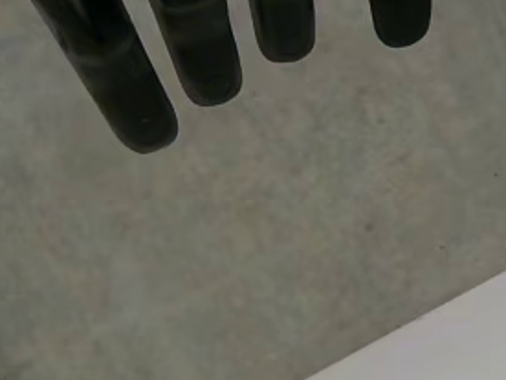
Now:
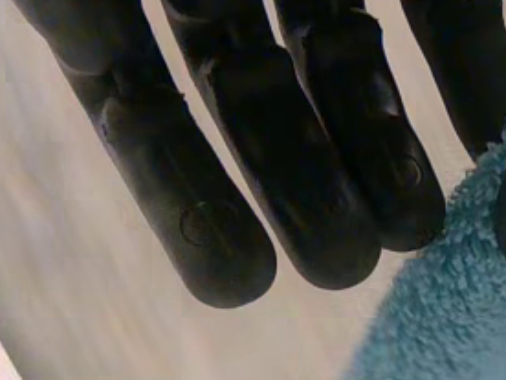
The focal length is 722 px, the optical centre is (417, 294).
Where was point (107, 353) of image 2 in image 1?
[32, 277]
